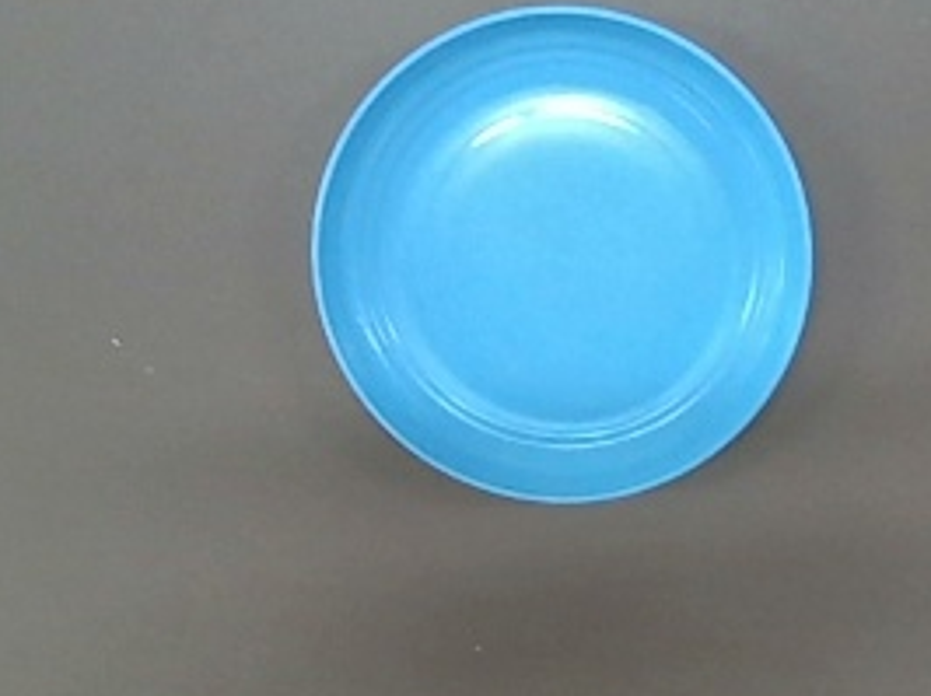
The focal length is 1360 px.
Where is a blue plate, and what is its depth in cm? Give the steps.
Position in the image: (558, 211)
Edge pixels: (313, 255), (810, 255)
Span in the image = 810 − 313 = 497 px
True span ≈ 19.7 cm
Depth = focal length × true span ÷ span in the image = 1360 × 19.7 ÷ 497 = 53.9 cm
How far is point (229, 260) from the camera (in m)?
0.563
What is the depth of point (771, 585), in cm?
58.7
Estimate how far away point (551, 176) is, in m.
0.549
